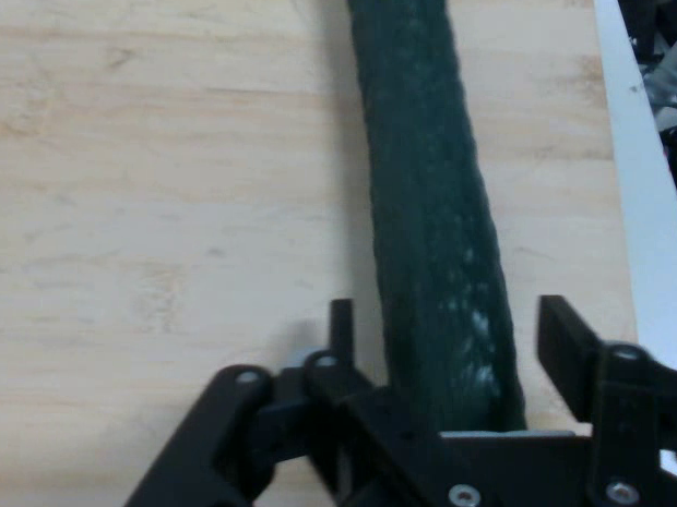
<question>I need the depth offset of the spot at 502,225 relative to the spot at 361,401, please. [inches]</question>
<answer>Looks like 4.8 inches.</answer>
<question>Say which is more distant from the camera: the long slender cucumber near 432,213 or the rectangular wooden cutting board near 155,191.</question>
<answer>The rectangular wooden cutting board sits farther back.</answer>
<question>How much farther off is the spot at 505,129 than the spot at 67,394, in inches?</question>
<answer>Around 1.9 inches, I think.</answer>
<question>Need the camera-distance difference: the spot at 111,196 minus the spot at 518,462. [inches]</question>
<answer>Depth difference is 4.9 inches.</answer>
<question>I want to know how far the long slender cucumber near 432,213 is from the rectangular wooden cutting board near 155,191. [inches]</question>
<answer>About 4.0 inches.</answer>
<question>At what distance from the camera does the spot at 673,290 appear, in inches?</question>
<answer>Roughly 10.0 inches.</answer>
